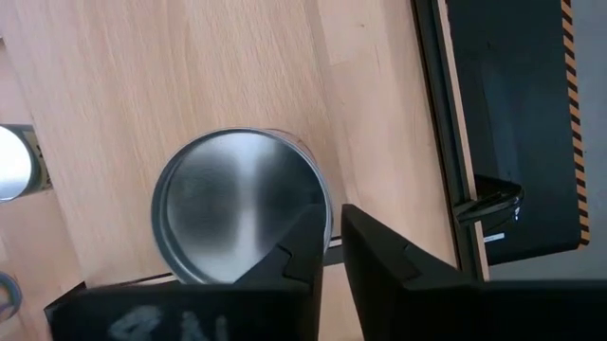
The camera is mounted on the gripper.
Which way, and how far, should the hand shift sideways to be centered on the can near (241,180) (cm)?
3.2 cm to the left
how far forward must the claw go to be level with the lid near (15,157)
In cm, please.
14.3 cm
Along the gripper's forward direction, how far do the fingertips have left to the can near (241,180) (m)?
0.006 m
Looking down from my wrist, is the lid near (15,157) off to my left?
yes
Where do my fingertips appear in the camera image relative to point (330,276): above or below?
above
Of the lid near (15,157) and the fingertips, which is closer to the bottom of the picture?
the fingertips
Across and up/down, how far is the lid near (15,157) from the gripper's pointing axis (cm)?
25.1 cm to the left, then 2.3 cm down
